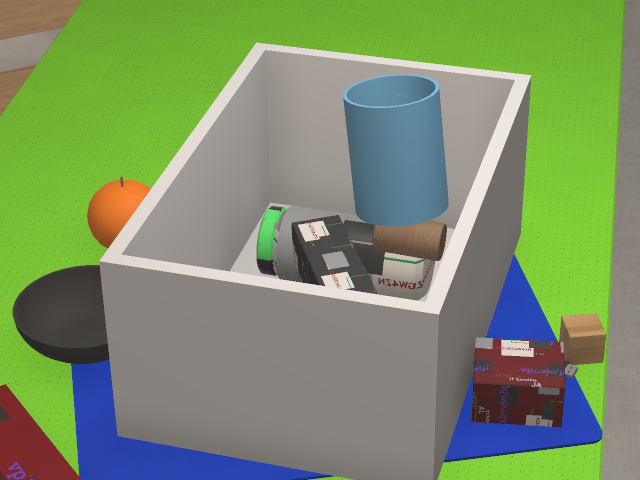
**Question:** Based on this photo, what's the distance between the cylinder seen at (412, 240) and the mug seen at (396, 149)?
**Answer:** approx. 0.09 meters

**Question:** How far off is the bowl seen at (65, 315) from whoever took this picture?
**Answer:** approx. 1.42 meters

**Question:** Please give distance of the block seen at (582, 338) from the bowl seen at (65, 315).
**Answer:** approx. 0.45 meters

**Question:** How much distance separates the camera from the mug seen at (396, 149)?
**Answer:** approx. 1.33 meters

